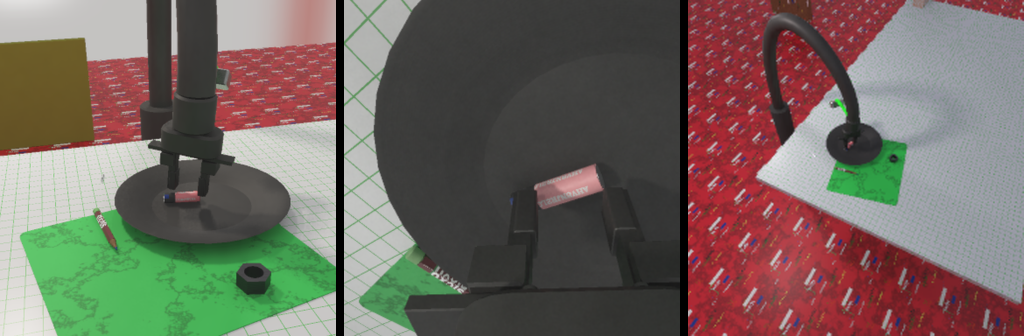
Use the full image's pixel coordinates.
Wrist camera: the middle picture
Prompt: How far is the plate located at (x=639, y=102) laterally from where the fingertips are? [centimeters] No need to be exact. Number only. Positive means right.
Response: +3

